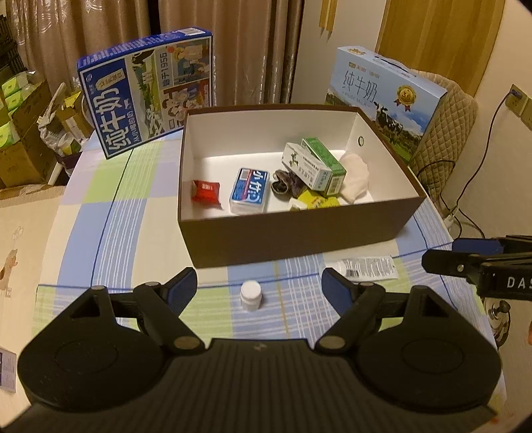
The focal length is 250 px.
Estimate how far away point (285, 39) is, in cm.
111.5
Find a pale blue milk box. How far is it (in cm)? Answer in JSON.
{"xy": [401, 101], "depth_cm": 44.7}
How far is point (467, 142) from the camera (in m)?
0.698
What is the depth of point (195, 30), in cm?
41.7
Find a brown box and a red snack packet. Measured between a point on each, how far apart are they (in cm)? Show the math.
Brown box: at (250, 136), depth ≈ 47.1 cm
Red snack packet: at (207, 191), depth ≈ 40.6 cm
Offset in the image plane ≈ 13.3 cm
Depth offset = 47.1 - 40.6 = 6.5 cm
Total distance = sqrt(offset in the image plane^2 + depth offset^2) = sqrt(13.3^2 + 6.5^2) = 14.8 cm
